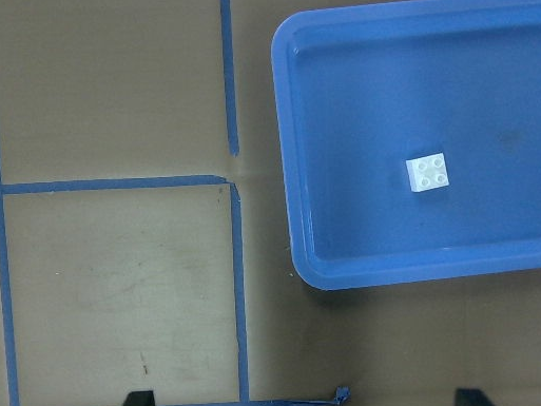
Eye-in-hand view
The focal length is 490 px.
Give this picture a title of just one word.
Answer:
Workspace
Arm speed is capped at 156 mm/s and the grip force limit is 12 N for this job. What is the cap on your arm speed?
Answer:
My arm speed is capped at 156 mm/s.
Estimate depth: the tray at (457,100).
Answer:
0.501 meters
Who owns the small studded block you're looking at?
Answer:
Can't tell from a photo.
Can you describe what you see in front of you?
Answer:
A blue plastic bin sits on a brownish surface, with a small white studded brick inside it. To the left, strips of blue tape mark out rectangular areas on the surface. Dark tips, probably of the gripper, show at the bottom edge.
